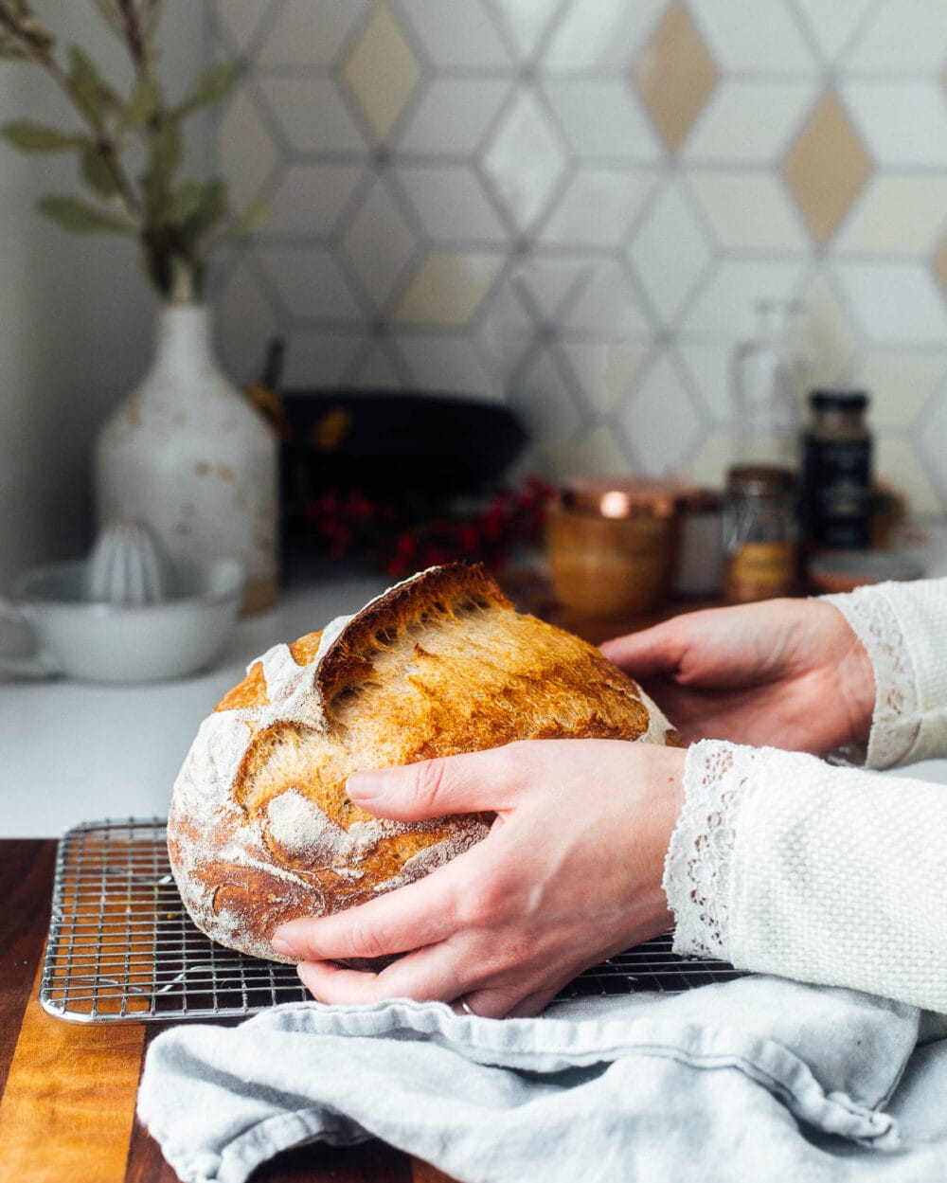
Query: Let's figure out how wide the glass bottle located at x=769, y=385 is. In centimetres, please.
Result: 5.5 centimeters
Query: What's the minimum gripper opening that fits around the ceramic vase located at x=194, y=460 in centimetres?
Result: 12.0 centimeters
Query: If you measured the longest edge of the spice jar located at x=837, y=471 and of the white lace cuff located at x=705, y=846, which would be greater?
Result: the spice jar
